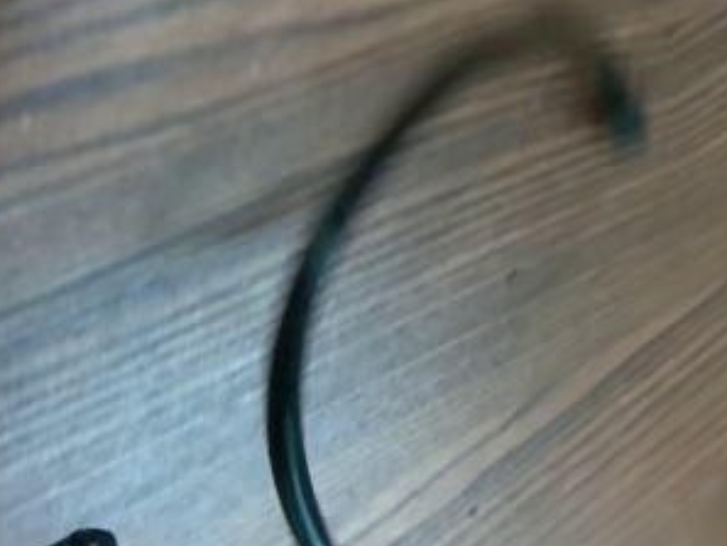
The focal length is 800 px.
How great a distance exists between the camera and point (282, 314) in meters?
0.186

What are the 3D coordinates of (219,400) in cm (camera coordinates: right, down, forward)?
(-3.1, 2.9, 18.8)

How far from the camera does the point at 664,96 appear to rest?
0.206 m

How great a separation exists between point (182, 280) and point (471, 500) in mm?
114

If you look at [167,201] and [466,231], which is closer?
[167,201]

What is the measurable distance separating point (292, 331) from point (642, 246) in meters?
0.106

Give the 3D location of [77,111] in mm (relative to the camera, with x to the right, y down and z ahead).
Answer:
(-49, -29, 154)

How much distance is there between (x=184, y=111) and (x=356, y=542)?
0.126 meters

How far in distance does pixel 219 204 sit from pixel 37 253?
0.034 metres

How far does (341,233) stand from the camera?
0.603 ft

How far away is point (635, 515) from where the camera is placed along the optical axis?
27.5cm

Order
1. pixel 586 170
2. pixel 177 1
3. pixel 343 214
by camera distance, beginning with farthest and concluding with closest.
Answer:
pixel 586 170
pixel 343 214
pixel 177 1

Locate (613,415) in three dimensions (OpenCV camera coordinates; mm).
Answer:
(81, 46, 249)

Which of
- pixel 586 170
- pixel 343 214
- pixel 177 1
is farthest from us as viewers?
pixel 586 170

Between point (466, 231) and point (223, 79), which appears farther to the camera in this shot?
point (466, 231)

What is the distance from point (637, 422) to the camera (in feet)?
0.837

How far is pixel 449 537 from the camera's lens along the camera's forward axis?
0.781 feet

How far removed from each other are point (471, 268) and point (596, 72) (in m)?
0.059

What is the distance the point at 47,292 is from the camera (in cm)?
16.4

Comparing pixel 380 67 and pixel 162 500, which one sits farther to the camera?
pixel 162 500

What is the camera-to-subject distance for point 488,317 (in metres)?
0.211

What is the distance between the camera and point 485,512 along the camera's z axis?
0.789 feet
